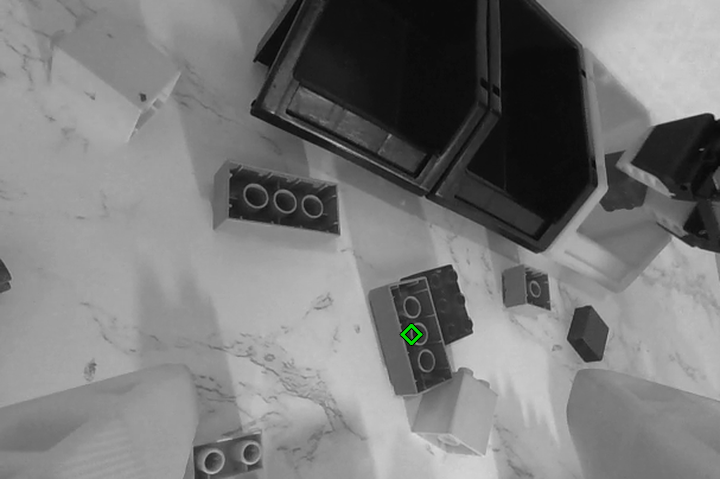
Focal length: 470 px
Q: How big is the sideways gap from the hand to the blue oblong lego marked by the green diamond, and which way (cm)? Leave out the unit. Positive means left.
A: -1.5
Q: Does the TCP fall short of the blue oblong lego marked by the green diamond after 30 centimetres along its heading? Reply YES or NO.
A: NO
